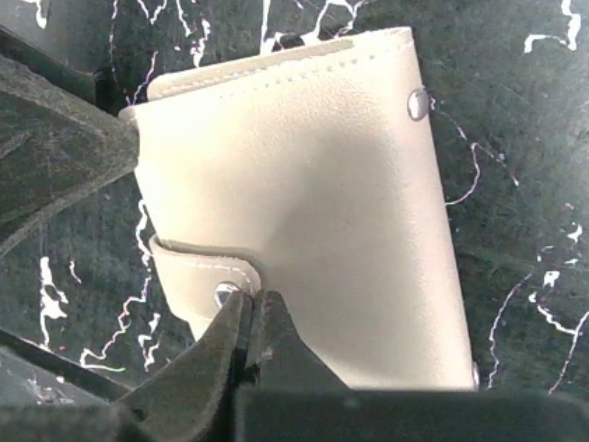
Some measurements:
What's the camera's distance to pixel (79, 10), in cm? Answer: 16.1 cm.
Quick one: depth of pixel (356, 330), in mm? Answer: 153 mm.
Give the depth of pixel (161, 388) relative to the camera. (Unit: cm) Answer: 8.4 cm.
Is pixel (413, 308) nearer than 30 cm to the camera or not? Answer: Yep.
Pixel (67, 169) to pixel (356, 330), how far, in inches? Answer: 3.1 in.
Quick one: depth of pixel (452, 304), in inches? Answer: 5.8 in.
